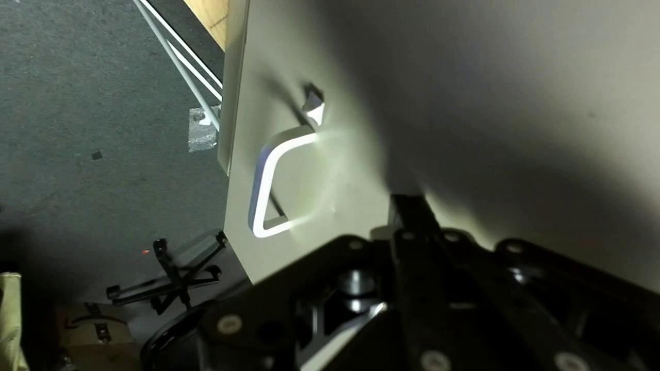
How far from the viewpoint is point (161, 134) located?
5.534ft

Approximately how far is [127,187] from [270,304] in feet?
6.44

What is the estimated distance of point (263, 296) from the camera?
0.312 ft

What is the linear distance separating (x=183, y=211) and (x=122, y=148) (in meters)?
0.60

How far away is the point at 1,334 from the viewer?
4.549ft

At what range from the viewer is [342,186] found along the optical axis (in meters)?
0.23

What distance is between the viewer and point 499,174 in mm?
141

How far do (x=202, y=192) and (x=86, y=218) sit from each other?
554 mm

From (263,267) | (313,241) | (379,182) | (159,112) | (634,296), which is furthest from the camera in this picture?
(159,112)

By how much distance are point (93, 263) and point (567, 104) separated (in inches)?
94.33

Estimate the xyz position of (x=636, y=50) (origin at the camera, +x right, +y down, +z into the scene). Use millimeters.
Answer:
(78, -35, 98)

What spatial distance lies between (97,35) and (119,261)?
4.440 ft

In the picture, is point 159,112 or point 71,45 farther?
point 159,112

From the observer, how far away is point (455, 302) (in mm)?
108

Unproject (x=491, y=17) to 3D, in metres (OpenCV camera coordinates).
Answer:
(0.053, -0.056, 0.127)

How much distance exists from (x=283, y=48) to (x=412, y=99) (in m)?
0.11

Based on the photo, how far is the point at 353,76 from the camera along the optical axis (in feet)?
0.62

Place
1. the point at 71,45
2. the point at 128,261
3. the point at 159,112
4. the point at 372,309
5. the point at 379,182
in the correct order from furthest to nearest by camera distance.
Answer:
the point at 128,261
the point at 159,112
the point at 71,45
the point at 379,182
the point at 372,309

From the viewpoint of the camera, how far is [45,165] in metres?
1.49

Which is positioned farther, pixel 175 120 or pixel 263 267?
pixel 175 120

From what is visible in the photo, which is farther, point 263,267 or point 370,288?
point 263,267

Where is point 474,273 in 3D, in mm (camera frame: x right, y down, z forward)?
(37, 23, 99)

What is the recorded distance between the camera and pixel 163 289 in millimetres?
2435
